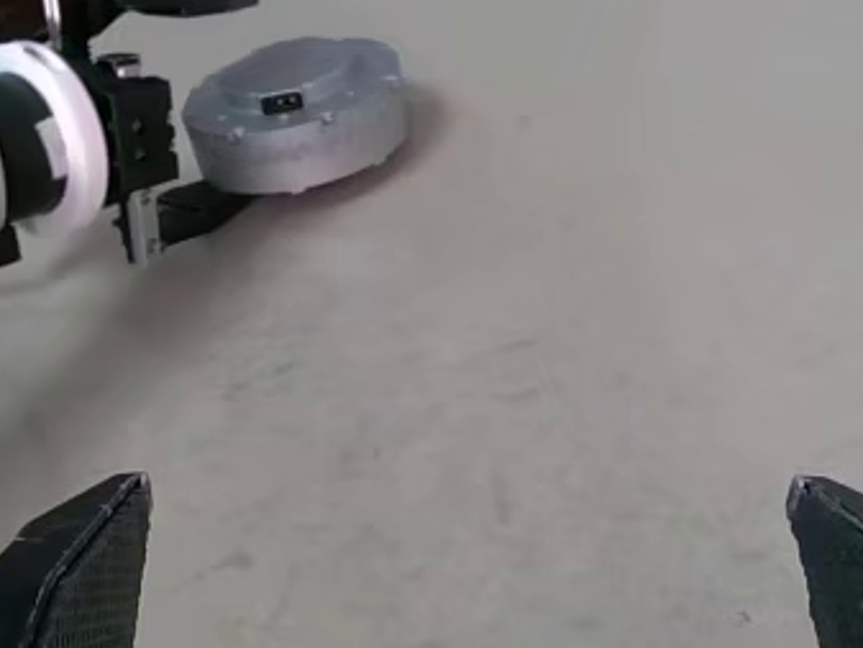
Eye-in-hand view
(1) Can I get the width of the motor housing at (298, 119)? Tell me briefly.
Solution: roughly 3.3 inches
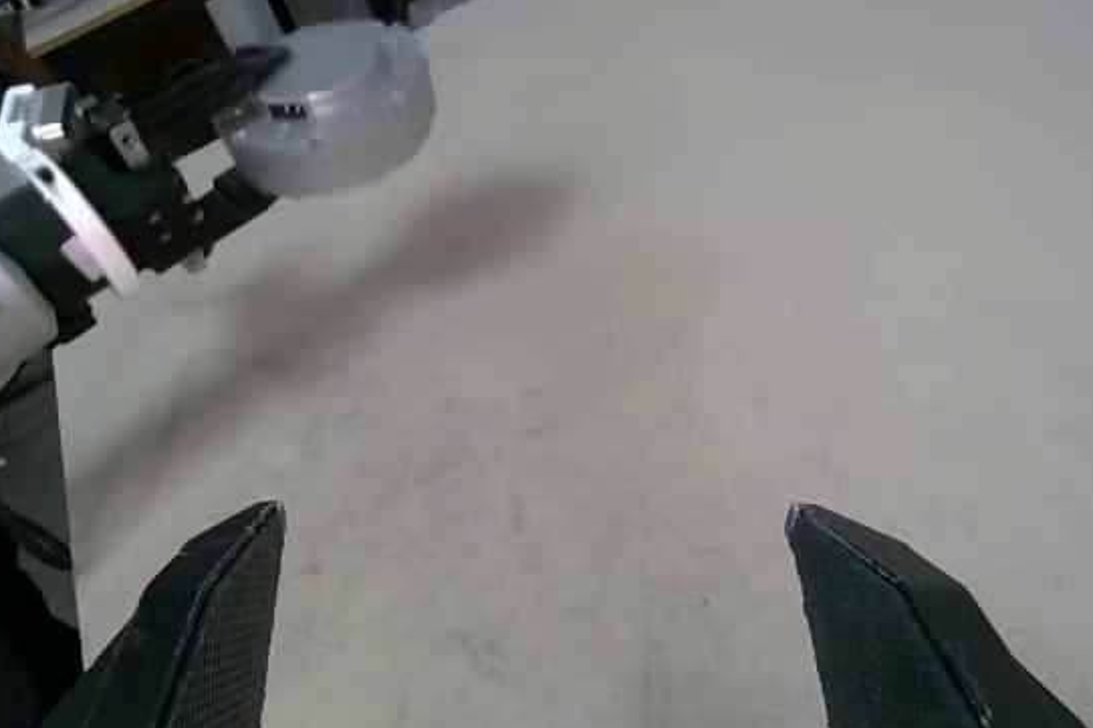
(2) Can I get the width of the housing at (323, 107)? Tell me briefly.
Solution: roughly 3.1 inches
